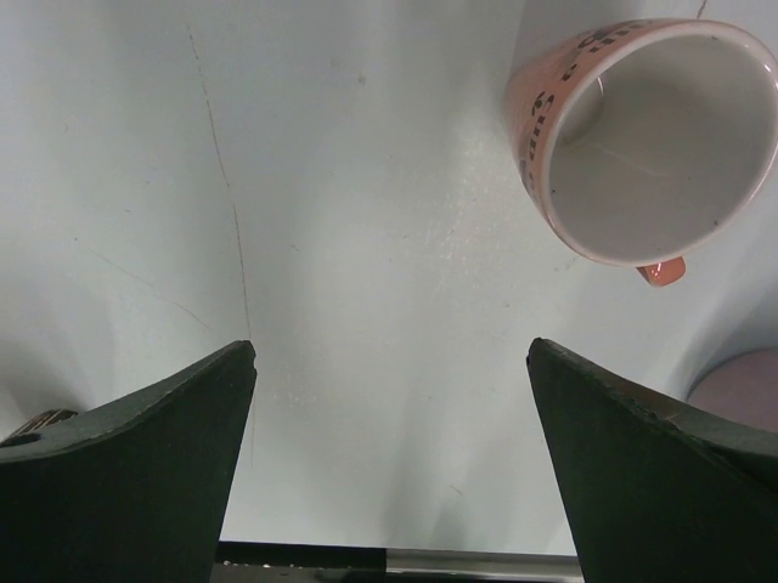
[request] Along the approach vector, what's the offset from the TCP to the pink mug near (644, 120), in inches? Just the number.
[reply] 3.2
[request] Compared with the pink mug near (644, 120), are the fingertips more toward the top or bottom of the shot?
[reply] bottom
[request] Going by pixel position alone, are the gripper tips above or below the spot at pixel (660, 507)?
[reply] above
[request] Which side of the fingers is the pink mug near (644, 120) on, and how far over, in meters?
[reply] 0.098 to the right
